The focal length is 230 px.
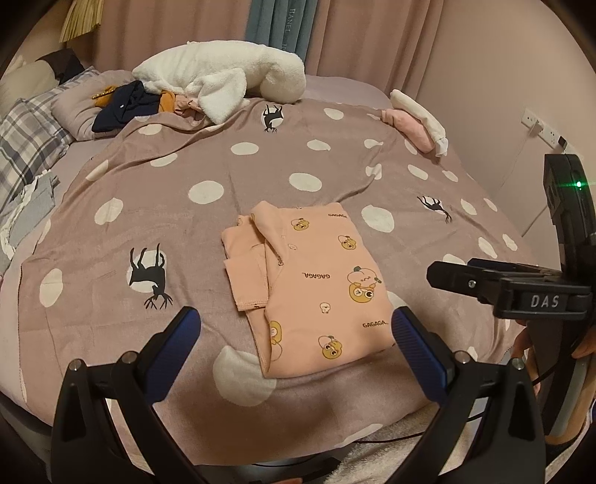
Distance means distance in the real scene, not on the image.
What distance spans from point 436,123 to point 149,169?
878 mm

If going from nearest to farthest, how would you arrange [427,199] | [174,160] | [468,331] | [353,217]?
[468,331], [353,217], [174,160], [427,199]

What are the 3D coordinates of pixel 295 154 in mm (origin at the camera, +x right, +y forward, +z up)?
(-8, 507, 208)

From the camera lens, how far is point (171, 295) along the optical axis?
0.754 feet

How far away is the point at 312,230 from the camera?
302 millimetres

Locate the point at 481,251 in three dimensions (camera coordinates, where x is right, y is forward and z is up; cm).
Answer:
(41.4, 39.8, -1.8)

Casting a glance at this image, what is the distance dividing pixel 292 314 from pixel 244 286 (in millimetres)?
60

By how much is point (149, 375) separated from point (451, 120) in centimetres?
165.1

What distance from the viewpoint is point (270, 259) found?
24.9cm

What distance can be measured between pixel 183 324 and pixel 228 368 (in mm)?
128

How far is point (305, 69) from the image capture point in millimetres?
1066

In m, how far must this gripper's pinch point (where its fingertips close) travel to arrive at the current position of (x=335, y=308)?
0.111

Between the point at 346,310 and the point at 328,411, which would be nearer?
the point at 328,411

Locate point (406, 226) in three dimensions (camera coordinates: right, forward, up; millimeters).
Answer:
(199, 393, 31)

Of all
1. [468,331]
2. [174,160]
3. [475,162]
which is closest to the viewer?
[468,331]

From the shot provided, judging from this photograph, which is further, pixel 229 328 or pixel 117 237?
pixel 117 237

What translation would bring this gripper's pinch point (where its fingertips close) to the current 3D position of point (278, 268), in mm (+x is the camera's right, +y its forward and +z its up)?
(-22, 111, 8)

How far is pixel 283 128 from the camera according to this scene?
0.581 metres

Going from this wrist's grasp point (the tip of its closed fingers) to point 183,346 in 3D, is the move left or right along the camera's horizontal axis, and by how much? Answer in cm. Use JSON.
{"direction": "left", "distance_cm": 5.2}

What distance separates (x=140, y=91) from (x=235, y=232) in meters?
0.624

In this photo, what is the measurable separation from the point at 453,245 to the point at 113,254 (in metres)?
0.594

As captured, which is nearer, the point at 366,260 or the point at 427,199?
the point at 366,260

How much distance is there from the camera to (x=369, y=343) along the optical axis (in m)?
0.210

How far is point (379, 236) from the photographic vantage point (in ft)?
1.187

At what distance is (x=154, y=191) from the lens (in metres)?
0.345

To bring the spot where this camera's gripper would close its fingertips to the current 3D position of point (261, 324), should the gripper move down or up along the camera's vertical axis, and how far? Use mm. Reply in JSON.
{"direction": "down", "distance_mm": 45}

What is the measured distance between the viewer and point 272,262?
0.807 feet
